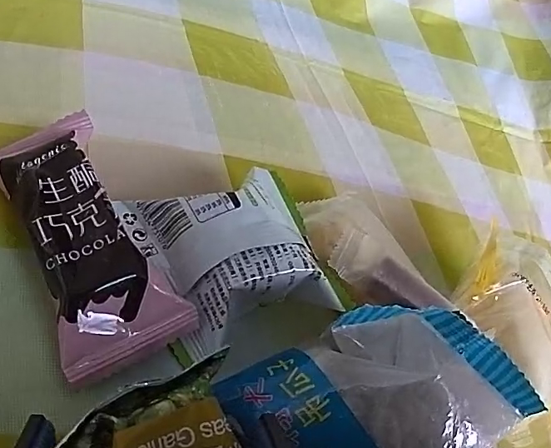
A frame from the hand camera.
Between the blue packet seen at <385, 415> and the white-green packet seen at <235, 247>, the lens is nearest to the blue packet.
Relative to the camera, the pink chocolate packet seen at <86, 247> sits at a depth of 12.9cm.
Of pixel <157, 157> and pixel <431, 204>, the one in front from the camera's view is pixel <157, 157>.
